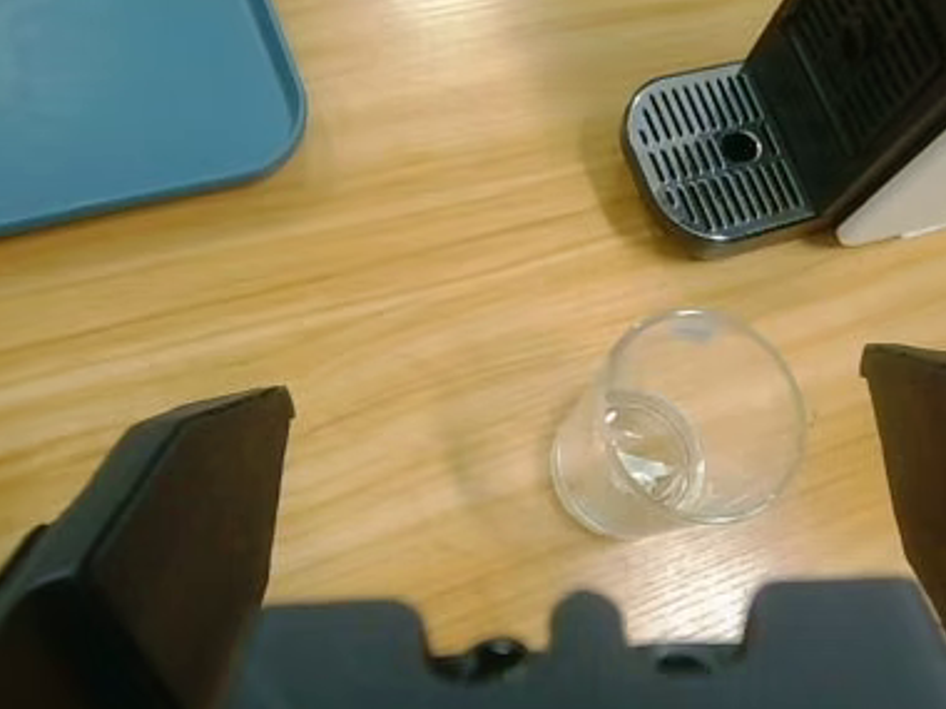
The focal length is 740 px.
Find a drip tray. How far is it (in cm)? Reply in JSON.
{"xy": [705, 152], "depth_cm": 32.9}
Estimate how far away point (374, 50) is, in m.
0.331
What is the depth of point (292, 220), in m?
0.303
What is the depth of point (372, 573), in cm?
27.8
